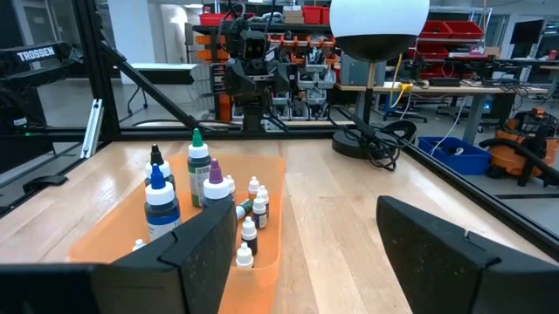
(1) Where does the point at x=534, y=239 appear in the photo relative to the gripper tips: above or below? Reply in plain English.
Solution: The point at x=534, y=239 appears below the gripper tips in the photo.
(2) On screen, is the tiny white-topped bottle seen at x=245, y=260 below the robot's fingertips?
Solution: Yes.
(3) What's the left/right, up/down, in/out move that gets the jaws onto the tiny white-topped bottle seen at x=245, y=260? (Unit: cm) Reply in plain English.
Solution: Estimate: 4.6 cm to the left, 13.6 cm down and 12.9 cm forward.
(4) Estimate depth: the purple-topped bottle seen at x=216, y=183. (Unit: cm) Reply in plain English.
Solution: About 30.4 cm from the camera.
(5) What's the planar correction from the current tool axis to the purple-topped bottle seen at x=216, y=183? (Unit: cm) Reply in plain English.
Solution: Aligning the claw with the purple-topped bottle seen at x=216, y=183 in the tool frame takes 8.1 cm to the left and 7.6 cm down.
